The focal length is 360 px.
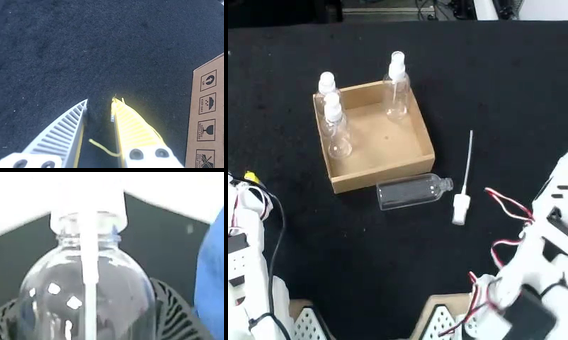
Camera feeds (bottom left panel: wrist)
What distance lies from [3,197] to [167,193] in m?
0.527

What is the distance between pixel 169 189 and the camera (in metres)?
0.490

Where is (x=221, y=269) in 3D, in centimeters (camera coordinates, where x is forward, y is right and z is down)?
(26.2, 8.0, 1.0)

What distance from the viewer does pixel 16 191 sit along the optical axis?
2.708ft

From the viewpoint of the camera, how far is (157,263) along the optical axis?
0.410 metres

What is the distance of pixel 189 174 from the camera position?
1.499ft

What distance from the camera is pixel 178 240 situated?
446mm

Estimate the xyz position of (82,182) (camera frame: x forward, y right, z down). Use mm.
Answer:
(107, -9, -22)

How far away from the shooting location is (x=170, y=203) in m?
0.498

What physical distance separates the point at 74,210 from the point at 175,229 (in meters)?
0.375

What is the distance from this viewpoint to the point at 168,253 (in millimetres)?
426

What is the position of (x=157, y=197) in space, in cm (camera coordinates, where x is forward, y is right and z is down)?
(51.2, 6.5, -8.3)

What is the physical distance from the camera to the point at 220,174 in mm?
424

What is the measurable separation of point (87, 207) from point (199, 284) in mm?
199

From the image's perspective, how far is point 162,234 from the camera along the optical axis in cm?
46.3
